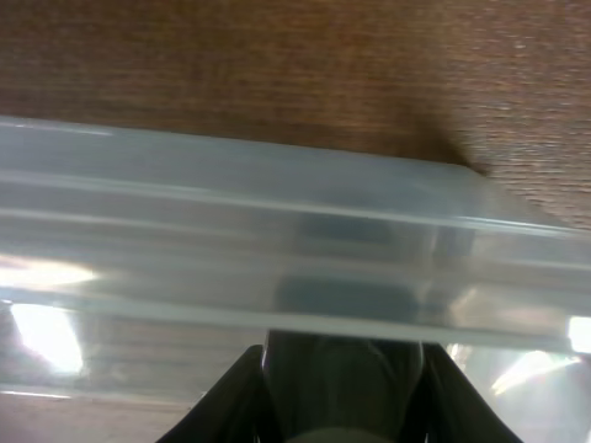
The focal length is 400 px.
The horizontal offset in the image from the tool tip to the container @ (x=138, y=245) is 0.07 m left.
Looking down the gripper's axis, the fingertips are behind the container @ (x=138, y=245) by 0.06 m.
